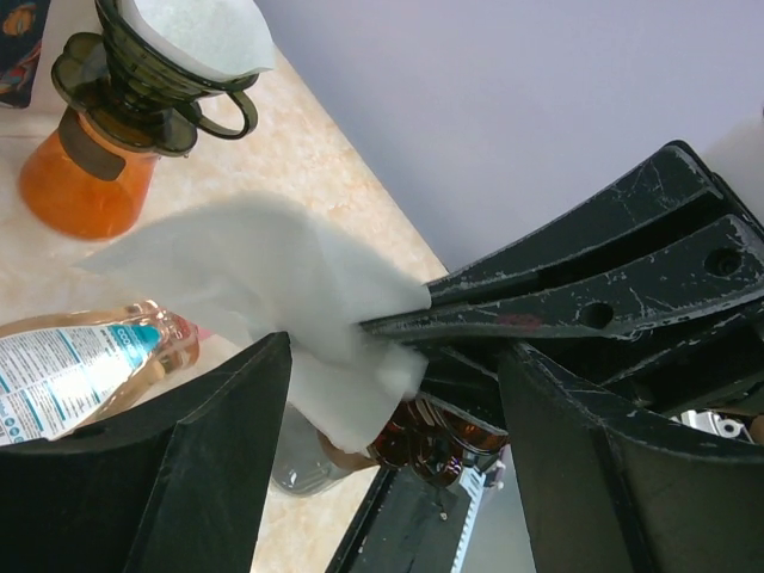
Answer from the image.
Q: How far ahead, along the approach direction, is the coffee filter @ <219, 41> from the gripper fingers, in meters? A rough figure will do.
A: 0.20 m
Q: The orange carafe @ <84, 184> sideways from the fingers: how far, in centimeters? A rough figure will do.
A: left by 23 cm
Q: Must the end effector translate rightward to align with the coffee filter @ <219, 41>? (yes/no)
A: no
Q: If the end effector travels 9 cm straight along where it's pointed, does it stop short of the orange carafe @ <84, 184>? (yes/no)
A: yes
